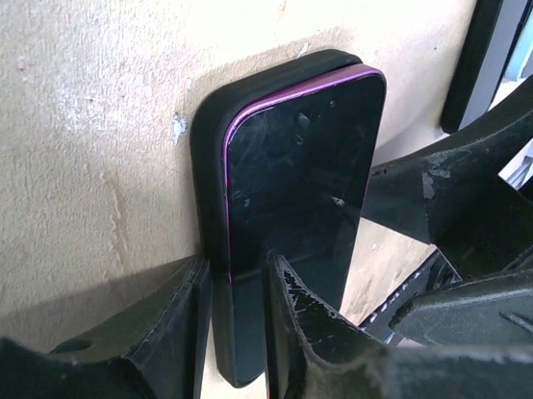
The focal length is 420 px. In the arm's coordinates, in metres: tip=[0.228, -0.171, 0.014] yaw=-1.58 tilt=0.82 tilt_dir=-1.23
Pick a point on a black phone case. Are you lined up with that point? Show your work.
Black phone case: pixel (236, 320)
Spot straight below the gripper: (236, 264)
Error right in the image ≈ -0.002 m
Error up in the image ≈ -0.026 m
Image right, in the arm's axes = (cos(yaw), sin(yaw)) = (cos(-1.58), sin(-1.58)) = (-0.009, -1.000)
Image up, in the arm's axes = (-sin(yaw), cos(yaw)) = (1.000, -0.009)
Move = error right × image right + error up × image up = -0.002 × (-0.009, -1.000) + (-0.026) × (1.000, -0.009) = (-0.026, 0.002) m
Goal = tip + move = (0.228, -0.171) + (-0.026, 0.002) = (0.202, -0.169) m
Length of the move = √((-0.026)² + 0.002²) = 0.026 m
Lined up (within 0.02 m)? 0.026 ≥ 0.02, so no
